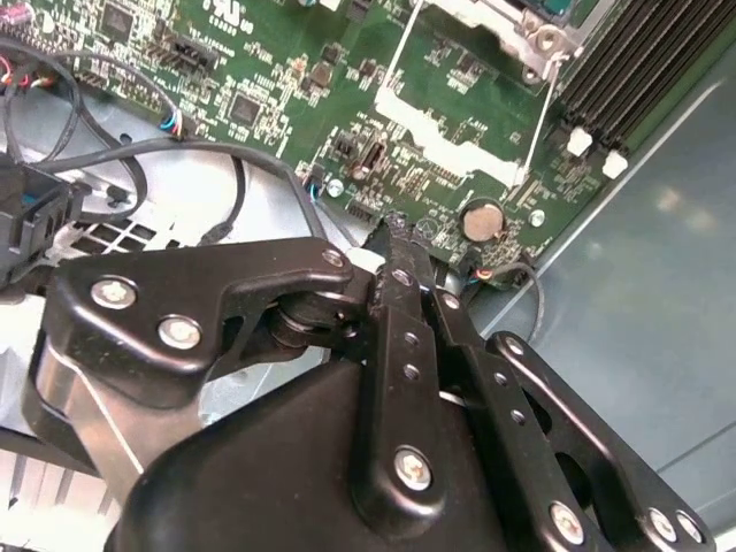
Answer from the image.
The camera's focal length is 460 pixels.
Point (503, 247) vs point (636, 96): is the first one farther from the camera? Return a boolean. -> true
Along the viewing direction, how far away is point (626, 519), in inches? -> Estimated at 3.2 inches.
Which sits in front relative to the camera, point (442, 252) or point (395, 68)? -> Pretty sure it's point (395, 68).
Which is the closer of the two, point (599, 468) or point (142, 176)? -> Should be point (599, 468).
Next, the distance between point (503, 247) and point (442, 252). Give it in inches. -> Around 1.2 inches.
